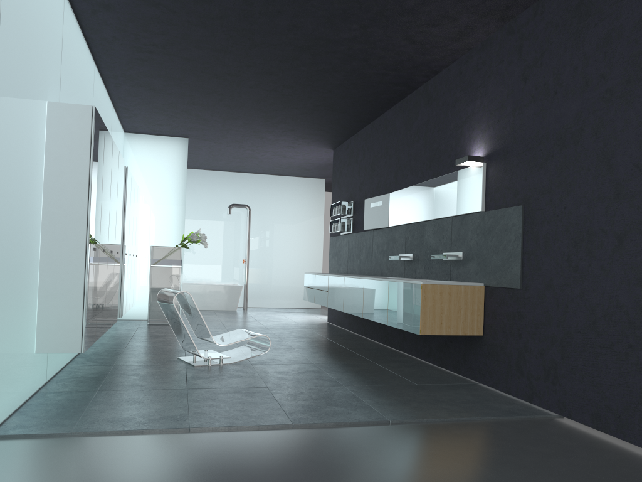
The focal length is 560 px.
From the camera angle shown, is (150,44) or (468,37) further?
(150,44)

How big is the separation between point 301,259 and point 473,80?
33.1ft

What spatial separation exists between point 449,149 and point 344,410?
3.70 m

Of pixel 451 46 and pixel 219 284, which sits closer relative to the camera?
pixel 451 46

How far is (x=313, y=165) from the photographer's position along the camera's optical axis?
14.2m

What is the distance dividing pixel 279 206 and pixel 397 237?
790 cm

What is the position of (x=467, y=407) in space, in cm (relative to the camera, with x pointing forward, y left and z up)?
(496, -131, -137)

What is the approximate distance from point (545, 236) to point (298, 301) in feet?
37.2

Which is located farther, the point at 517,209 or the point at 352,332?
the point at 352,332

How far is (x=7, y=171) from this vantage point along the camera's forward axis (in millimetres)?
3873

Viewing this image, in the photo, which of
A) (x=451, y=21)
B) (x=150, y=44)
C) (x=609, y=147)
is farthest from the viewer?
(x=150, y=44)

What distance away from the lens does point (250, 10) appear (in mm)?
5672

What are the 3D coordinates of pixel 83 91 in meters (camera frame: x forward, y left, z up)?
(6.63, 2.83, 1.93)

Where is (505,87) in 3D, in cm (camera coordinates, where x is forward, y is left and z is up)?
(575, -191, 171)

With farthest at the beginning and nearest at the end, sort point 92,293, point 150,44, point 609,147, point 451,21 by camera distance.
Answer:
1. point 150,44
2. point 451,21
3. point 92,293
4. point 609,147

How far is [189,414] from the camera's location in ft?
14.4

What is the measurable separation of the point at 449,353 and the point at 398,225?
2.38 m

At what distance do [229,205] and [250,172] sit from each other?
111cm

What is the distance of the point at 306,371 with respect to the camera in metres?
6.34

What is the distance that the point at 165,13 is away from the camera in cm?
581

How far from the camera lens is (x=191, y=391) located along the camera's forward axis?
5149mm

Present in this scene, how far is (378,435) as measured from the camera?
13.4 feet

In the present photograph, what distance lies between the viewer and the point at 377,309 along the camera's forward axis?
276 inches
